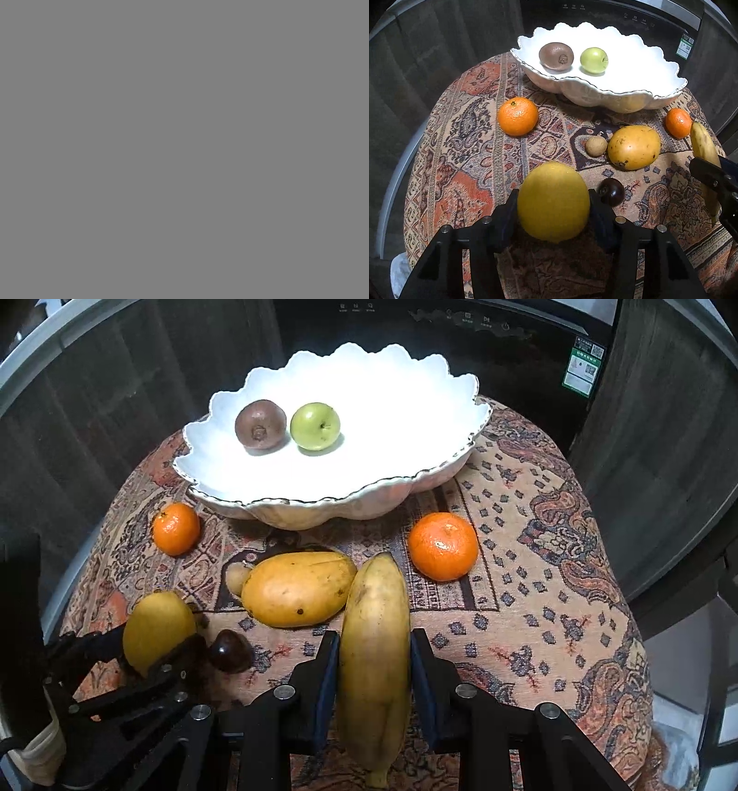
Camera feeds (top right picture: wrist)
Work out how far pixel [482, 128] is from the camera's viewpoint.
Approximately 18.3 cm.
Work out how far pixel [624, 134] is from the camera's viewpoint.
Approximately 13.4 cm.
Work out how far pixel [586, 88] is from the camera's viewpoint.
Approximately 12.4 cm.
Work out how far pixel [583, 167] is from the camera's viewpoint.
Approximately 15.2 cm.
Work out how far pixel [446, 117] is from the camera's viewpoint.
Approximately 20.5 cm.
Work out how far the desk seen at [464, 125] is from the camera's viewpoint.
Approximately 18.9 cm.
